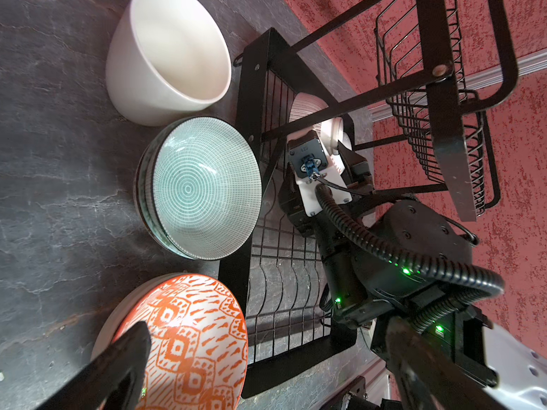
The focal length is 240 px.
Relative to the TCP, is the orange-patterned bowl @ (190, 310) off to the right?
no
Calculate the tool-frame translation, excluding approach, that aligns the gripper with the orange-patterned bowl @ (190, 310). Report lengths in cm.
Go 7.2 cm to the left and 10.2 cm down.
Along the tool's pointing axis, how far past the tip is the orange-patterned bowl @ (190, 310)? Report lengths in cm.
That'd be 9.5 cm.
